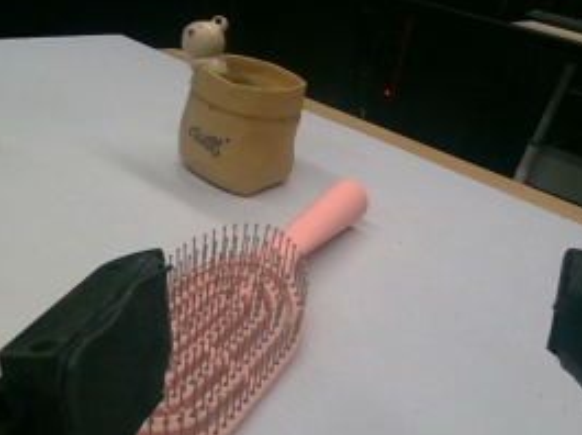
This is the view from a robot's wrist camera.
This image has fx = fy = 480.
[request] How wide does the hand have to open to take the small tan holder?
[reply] 75 mm
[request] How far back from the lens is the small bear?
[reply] 300 mm
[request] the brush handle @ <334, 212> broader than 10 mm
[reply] yes
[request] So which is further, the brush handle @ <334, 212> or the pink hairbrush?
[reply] the brush handle
